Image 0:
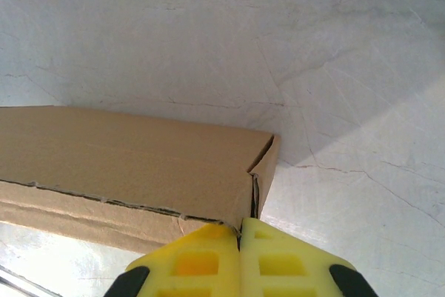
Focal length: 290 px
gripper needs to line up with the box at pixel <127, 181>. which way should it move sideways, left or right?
left

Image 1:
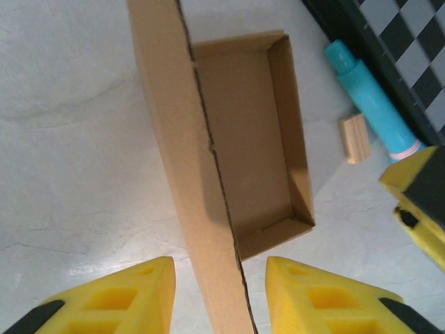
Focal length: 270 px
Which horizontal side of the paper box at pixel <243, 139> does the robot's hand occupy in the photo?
left

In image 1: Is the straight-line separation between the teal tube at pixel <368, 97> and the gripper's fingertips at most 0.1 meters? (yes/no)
no

